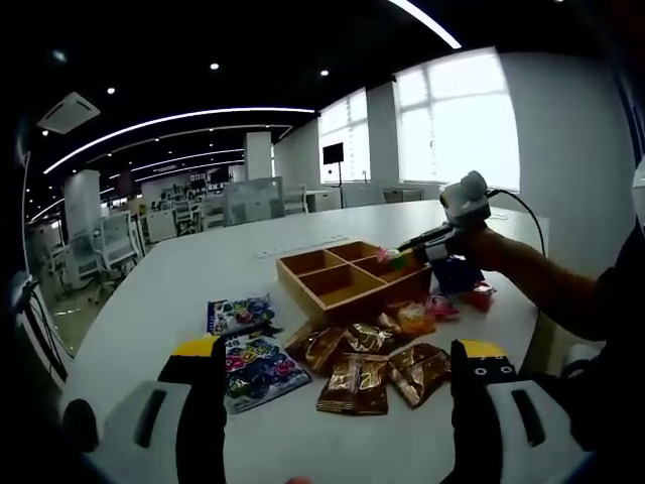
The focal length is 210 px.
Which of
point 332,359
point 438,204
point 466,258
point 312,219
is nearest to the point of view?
point 332,359

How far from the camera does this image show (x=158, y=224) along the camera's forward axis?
153.16 inches

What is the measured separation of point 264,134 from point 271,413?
6.192 meters

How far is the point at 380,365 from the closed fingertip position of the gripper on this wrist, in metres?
0.102

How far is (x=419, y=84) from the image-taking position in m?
2.164

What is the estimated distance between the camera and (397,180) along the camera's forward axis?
296.4 centimetres

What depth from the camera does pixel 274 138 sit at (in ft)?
19.599

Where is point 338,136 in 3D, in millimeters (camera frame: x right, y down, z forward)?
(58, -2223, 3986)

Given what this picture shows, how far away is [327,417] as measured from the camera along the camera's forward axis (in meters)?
0.138

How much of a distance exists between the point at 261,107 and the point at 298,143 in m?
2.033

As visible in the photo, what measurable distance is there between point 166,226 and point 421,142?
5.729 m

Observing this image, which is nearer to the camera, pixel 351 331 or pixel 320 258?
pixel 351 331

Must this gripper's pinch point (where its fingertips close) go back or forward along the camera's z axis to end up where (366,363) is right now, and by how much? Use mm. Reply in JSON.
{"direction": "forward", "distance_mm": 61}

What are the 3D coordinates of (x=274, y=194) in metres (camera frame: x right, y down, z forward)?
(-0.421, -0.345, 1.396)

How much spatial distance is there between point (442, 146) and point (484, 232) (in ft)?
8.512

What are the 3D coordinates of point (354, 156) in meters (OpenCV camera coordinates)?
(0.355, -1.637, 3.730)

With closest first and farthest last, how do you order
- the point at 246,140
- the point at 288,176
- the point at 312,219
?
the point at 312,219, the point at 246,140, the point at 288,176

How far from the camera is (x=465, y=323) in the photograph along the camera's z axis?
0.241 m

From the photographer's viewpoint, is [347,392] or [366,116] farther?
[366,116]

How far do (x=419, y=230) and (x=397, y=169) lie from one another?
2.480m

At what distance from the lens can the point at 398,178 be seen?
2929 mm

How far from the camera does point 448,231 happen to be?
31.7 centimetres

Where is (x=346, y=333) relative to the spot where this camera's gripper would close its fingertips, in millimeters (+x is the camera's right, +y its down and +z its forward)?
(15, 50, 99)

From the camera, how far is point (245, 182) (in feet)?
4.424

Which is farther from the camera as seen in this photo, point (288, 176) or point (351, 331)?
point (288, 176)

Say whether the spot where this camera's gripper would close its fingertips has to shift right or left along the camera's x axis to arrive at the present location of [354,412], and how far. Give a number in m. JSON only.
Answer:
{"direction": "right", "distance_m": 0.019}

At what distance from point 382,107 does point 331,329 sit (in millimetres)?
3503
